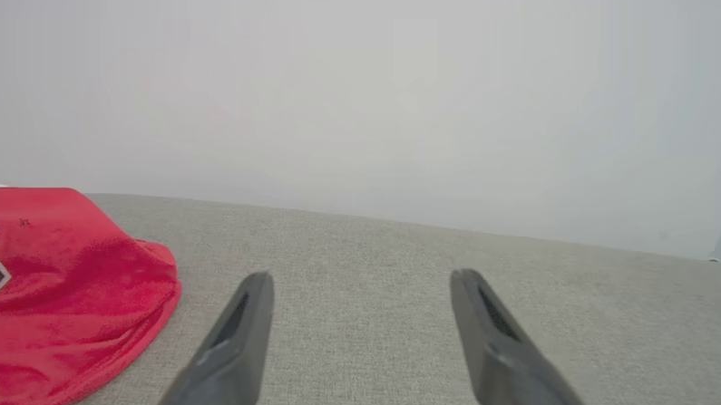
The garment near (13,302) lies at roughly 0.242 metres from the camera.
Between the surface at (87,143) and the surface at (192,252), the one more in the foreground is the surface at (192,252).
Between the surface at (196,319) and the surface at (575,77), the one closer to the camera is the surface at (196,319).
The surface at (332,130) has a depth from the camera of 0.590 metres.
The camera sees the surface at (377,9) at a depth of 0.529 metres.
